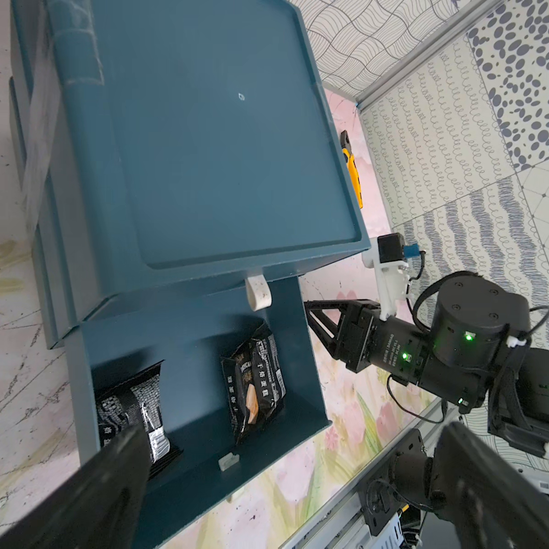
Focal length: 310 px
(1) Along the approach direction, how far is the blue drawer at column 201, row 185 past the fingertips in millimetres? Digits only.
Solution: 93
(2) How should I move, left or right, to get my gripper in line with the blue drawer at column 201, row 185?
Solution: left
(3) Vertical misalignment, gripper frame, to the blue drawer at column 201, row 185: how much and which way in millimetres? Digits only. Count down as positive.
Solution: -52
